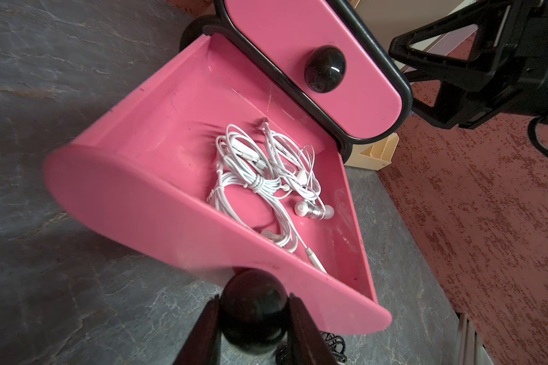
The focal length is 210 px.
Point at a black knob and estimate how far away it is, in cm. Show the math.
Position in the image: (325, 69)
Edge pixels: (306, 64), (344, 74)
Size in the image = √((344 - 306)² + (74 - 64)²) = 39 px
True size ≈ 3.0 cm
Distance = focal length · true size / size in the image = 210 · 3.0 / 39 = 16.2 cm
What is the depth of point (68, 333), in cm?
12.6
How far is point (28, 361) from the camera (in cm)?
11.3
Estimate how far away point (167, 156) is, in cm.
13.2
